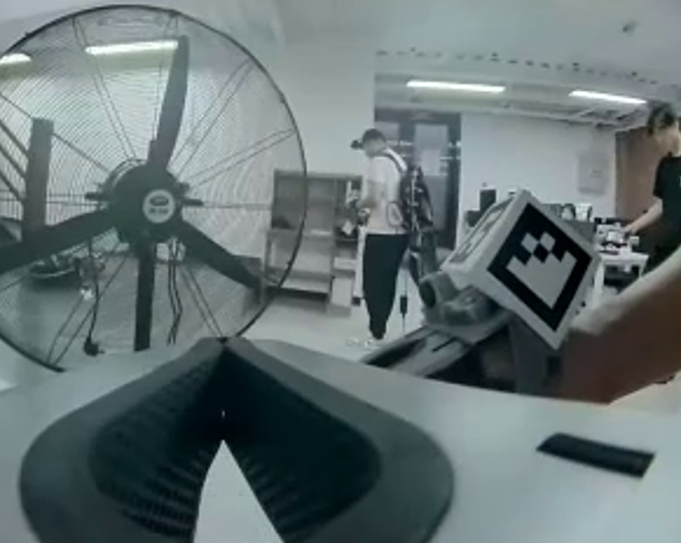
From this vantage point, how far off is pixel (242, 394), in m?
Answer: 0.104 metres
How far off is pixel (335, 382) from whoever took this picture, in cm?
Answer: 9.3 centimetres
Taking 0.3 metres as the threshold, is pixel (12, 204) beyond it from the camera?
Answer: yes
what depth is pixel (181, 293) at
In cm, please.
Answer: 77.5 centimetres
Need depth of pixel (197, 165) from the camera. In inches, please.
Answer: 26.5 inches
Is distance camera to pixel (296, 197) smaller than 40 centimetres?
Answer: no
